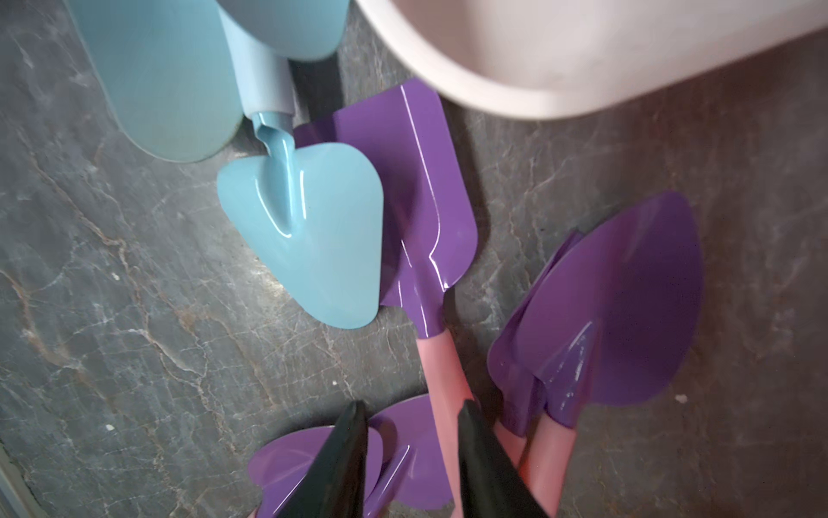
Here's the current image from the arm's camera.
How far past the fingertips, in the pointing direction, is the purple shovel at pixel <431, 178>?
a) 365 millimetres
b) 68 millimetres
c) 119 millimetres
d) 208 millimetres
b
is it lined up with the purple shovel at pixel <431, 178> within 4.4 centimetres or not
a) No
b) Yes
a
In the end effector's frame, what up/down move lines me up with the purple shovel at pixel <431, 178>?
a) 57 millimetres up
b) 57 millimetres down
a
